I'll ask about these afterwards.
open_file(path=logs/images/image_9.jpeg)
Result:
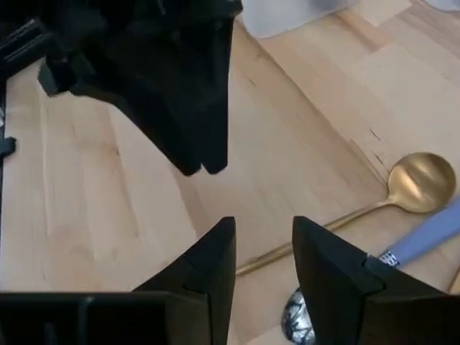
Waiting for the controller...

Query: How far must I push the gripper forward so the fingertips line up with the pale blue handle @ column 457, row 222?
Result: Looks like 0.07 m.
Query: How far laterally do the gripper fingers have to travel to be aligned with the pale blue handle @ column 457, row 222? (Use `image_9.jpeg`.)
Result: My estimate is 0.12 m to the right.
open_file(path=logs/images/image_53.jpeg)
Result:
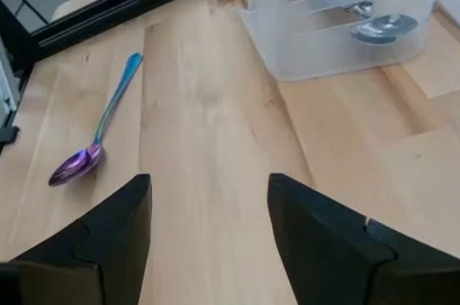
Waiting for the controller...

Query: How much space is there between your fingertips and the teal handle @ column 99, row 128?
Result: The fingertips are 0.30 m from the teal handle @ column 99, row 128.
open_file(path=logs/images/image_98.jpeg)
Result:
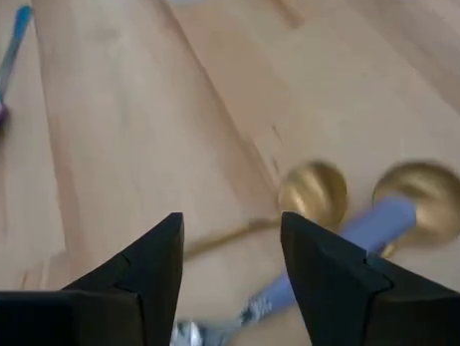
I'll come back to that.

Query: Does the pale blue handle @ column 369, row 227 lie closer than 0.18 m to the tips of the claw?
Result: Yep
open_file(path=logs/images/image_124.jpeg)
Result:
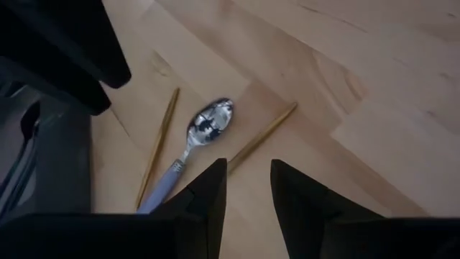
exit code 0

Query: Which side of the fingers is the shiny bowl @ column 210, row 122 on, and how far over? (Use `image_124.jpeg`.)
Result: Something like 0.03 m to the left.
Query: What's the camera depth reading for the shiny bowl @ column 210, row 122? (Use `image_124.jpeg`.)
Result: Roughly 0.21 m.
